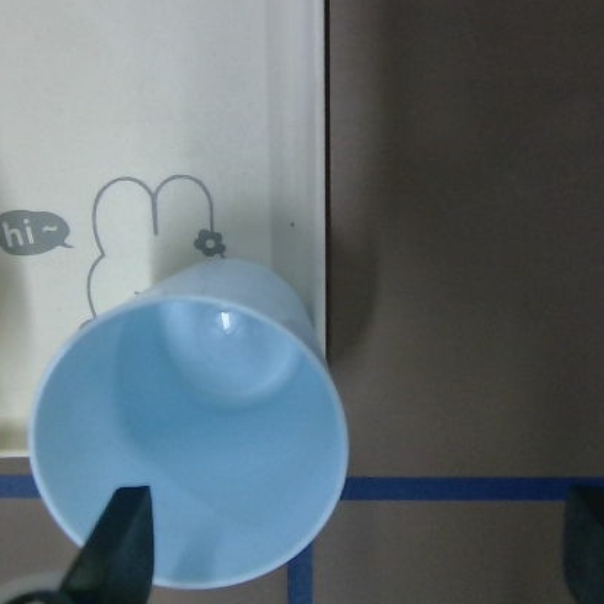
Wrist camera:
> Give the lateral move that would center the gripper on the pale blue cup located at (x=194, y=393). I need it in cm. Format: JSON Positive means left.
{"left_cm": 5.5}
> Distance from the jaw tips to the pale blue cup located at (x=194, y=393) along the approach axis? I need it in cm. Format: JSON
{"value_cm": 8.2}
